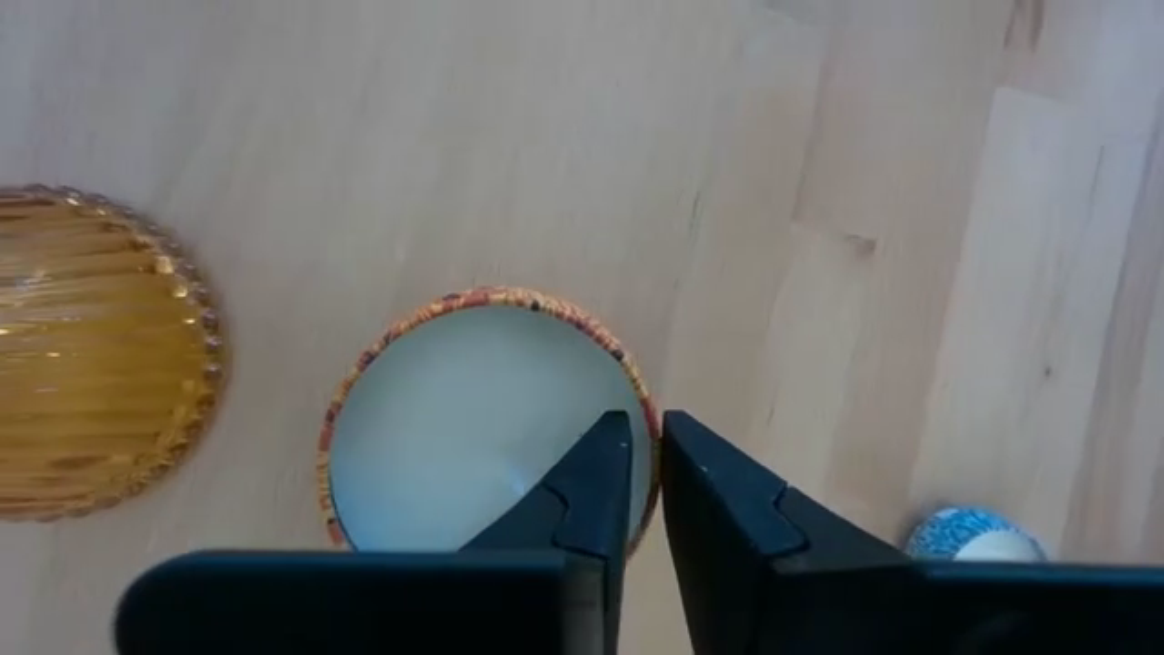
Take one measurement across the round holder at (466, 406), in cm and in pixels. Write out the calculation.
Physical size ~ 5.7 cm
Edge pixels: (326, 418), (657, 420)
Apparent size = sqrt((657 - 326)**2 + (420 - 418)**2) = 331 px
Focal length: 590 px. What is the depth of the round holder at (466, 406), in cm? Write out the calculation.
Distance = focal length * physical size / apparent size = 590 * 5.7 / 331 = 10.2 cm
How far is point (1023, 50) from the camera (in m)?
0.30
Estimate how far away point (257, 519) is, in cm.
26.4
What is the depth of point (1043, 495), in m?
0.31
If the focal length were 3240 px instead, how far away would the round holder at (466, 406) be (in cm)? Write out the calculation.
Distance = focal length * physical size / apparent size = 3240 * 5.7 / 331 = 55.8 cm
